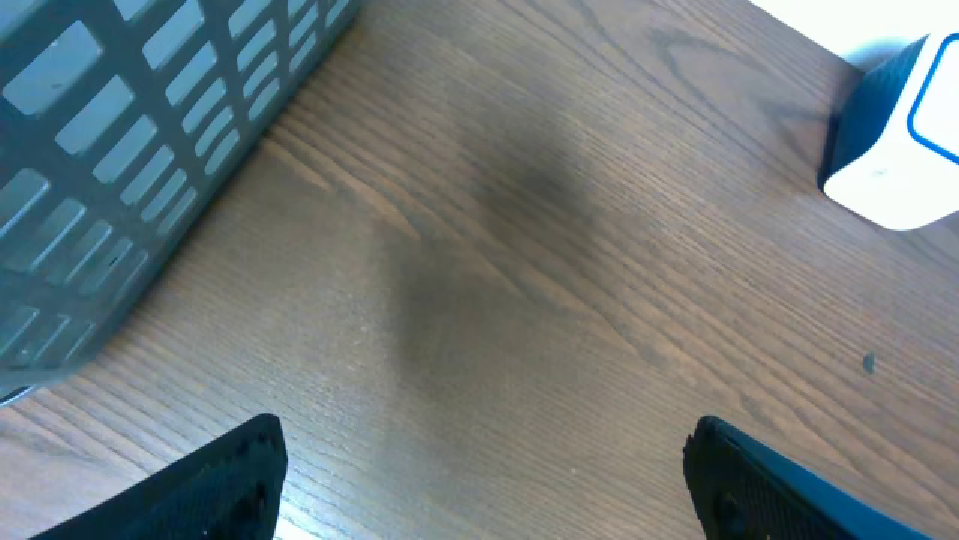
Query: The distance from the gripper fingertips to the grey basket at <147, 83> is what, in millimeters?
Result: approx 155 millimeters
